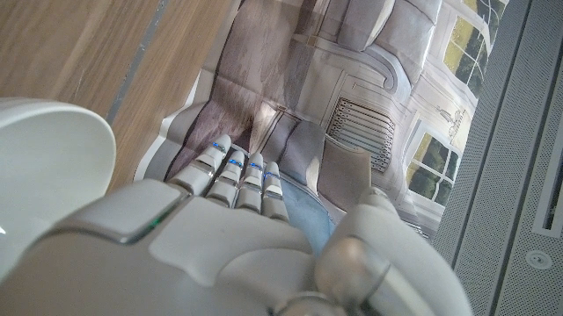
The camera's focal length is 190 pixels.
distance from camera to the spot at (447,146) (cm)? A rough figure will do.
about 62 cm
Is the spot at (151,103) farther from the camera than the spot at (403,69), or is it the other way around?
the spot at (403,69)
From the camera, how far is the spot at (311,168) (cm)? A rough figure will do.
about 57 cm
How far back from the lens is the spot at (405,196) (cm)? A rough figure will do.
about 55 cm
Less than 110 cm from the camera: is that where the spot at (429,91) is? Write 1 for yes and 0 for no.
1
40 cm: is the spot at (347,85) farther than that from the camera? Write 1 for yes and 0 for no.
1
